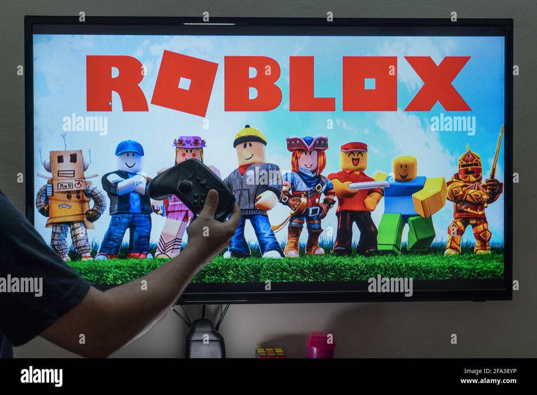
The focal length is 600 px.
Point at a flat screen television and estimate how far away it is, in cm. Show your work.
Position in the image: (283, 146)
Edges: (28, 128), (509, 173)
Apparent size = √((509 - 28)² + (173 - 128)²) = 483 px
True size ≈ 93.2 cm
Depth = focal length × true size / apparent size = 600 × 93.2 / 483 = 115.8 cm
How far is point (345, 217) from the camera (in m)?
1.159
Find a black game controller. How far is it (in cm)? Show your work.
Position in the image: (192, 187)
Edges: (155, 177), (234, 200)
Apparent size = √((234 - 155)² + (200 - 177)²) = 82 px
True size ≈ 14.4 cm
Depth = focal length × true size / apparent size = 600 × 14.4 / 82 = 105.4 cm
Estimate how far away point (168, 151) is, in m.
1.148
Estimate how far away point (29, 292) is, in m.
0.719
